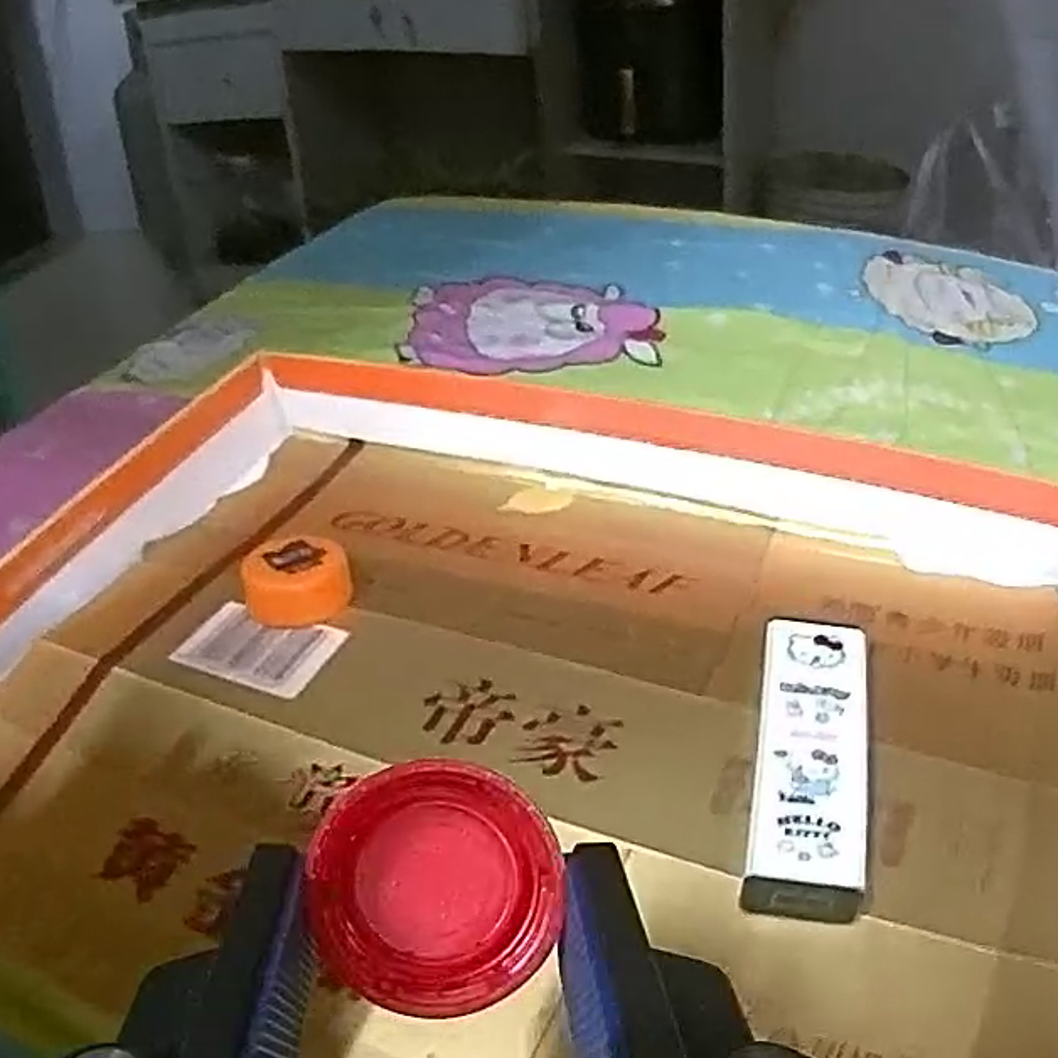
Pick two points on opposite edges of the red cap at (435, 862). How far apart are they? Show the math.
Real span ~ 3.0 cm
Opposite edges: (435, 760), (435, 1020)
Span in the image = 1020 - 760 = 260 px
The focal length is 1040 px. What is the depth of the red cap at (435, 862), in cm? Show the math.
Depth = focal length * real span / span in the image = 1040 * 3.0 / 260 = 12.0 cm
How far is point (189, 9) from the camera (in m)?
1.720
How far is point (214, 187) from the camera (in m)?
2.064
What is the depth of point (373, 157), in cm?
194.8
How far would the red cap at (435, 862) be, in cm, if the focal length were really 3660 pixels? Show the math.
Depth = focal length * real span / span in the image = 3660 * 3.0 / 260 = 42.2 cm
